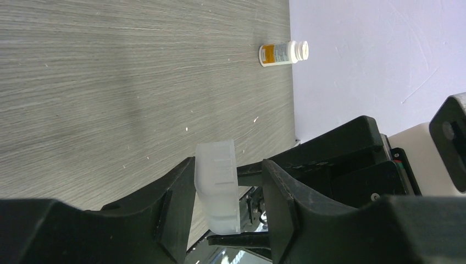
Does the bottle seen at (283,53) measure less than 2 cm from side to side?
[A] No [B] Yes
A
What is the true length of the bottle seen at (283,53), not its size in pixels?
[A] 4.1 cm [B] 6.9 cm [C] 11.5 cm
C
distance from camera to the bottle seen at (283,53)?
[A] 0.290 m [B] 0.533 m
B
